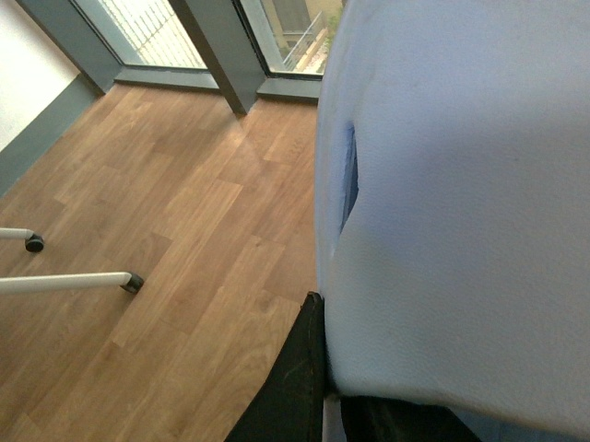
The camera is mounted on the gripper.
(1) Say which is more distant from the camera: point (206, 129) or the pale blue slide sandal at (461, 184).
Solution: point (206, 129)
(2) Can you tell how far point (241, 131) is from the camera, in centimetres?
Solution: ~117.2 centimetres
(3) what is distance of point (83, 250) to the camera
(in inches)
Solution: ~42.9 inches
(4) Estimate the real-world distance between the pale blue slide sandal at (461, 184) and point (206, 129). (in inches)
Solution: ~49.7 inches
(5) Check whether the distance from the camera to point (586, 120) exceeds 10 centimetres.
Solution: no
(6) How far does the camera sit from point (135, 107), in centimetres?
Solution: ~148.3 centimetres
